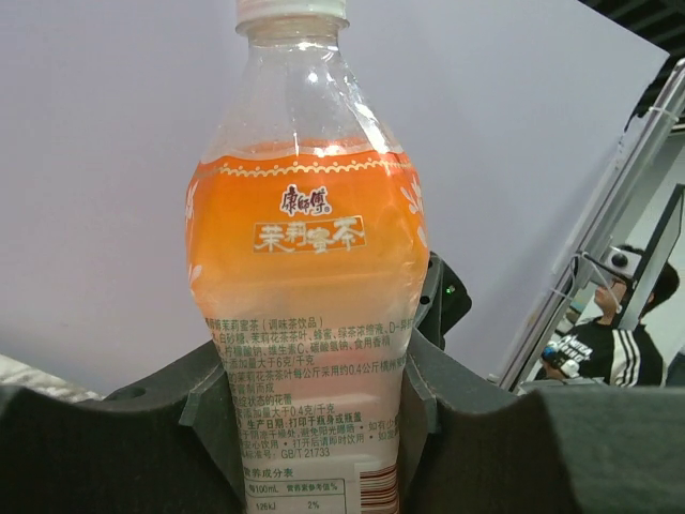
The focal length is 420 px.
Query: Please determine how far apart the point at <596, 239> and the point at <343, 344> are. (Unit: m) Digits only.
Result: 0.749
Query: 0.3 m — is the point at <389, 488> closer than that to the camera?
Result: Yes.
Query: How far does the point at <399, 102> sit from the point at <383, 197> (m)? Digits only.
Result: 0.647
